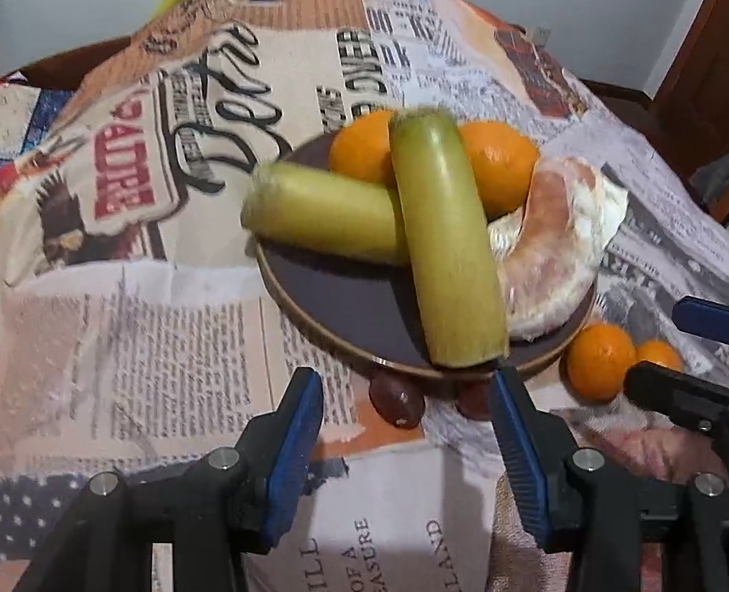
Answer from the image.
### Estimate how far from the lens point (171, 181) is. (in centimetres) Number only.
24.1

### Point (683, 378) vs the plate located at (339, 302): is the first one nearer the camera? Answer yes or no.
Yes

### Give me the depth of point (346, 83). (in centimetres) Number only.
36.1

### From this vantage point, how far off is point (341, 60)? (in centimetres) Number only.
38.1

